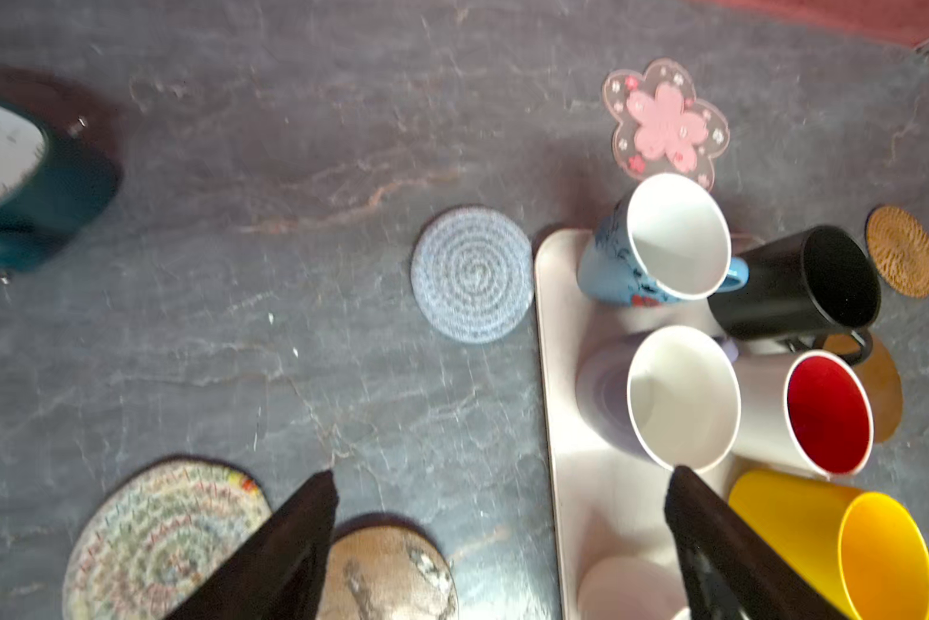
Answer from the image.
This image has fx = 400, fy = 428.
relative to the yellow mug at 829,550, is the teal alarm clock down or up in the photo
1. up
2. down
1. up
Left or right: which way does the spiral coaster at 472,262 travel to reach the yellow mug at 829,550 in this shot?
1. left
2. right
2. right
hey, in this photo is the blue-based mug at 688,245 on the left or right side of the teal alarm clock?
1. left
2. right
2. right
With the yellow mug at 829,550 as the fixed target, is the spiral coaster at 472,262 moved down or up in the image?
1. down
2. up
1. down
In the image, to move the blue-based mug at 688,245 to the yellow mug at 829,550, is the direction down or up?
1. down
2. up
1. down
